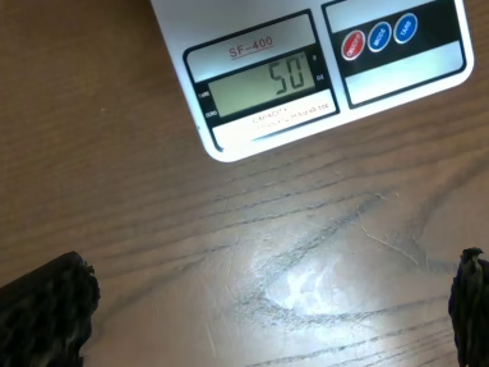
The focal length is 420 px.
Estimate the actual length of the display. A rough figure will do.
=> about 2 inches
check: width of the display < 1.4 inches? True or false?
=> true
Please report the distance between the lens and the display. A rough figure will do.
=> about 8 inches
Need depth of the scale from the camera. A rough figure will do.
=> about 8 inches
